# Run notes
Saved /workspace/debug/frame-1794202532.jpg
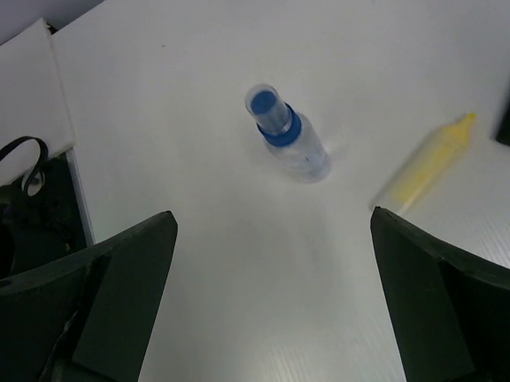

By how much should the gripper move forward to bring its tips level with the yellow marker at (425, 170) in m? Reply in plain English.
Something like 0.082 meters.
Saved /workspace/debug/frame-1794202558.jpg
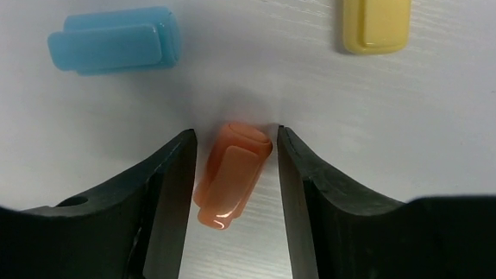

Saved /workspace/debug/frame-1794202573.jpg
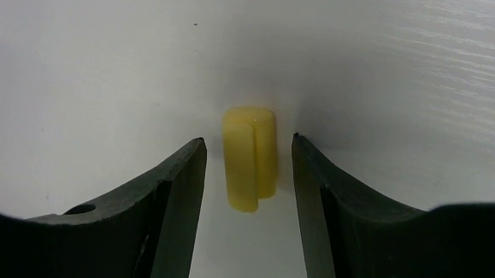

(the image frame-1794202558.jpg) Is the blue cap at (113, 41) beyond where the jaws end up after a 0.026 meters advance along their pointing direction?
Nope.
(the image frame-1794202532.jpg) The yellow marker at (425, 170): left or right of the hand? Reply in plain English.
Right!
